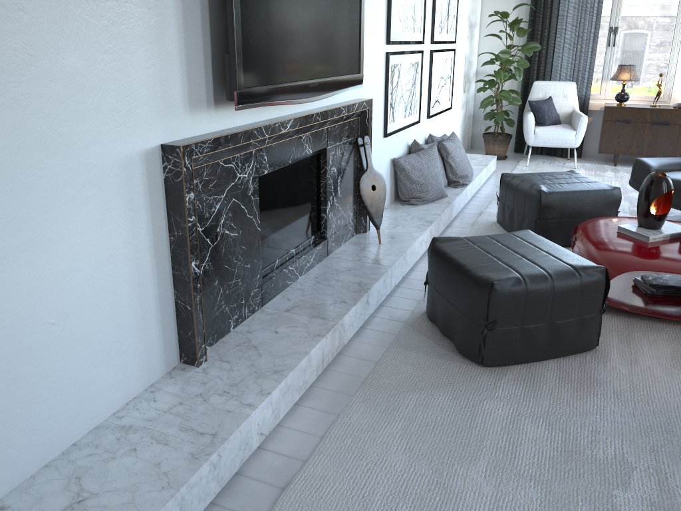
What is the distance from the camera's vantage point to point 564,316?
2.33 meters

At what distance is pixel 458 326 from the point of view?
2408 mm

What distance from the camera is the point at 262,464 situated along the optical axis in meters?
1.79

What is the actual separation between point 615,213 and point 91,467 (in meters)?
3.28

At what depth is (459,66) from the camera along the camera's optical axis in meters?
5.53

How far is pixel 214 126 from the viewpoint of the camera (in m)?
2.07

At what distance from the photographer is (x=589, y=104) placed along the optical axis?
6.35 m

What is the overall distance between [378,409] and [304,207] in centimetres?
112

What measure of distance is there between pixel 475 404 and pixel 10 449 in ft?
4.71

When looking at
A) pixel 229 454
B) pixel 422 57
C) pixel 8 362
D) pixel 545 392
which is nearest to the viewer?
pixel 8 362

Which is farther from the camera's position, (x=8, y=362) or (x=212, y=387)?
(x=212, y=387)

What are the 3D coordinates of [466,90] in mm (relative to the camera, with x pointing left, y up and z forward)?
(-1379, 1543, 6449)

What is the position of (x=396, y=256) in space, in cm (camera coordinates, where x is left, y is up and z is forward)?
(-29, -13, 308)

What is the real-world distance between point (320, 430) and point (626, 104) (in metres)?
5.45

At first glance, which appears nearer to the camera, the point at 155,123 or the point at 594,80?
the point at 155,123

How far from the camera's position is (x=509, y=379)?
2238 mm

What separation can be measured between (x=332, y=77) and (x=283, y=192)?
559mm

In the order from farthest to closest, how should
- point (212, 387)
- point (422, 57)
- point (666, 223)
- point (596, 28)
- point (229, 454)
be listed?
point (596, 28), point (422, 57), point (666, 223), point (212, 387), point (229, 454)

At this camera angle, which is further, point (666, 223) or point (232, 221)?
point (666, 223)

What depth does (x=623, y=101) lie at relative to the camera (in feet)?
19.4

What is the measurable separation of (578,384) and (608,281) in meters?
0.45

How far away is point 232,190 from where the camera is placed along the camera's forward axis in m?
2.16

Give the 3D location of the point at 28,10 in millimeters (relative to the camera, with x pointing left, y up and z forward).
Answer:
(713, 507, 1349)
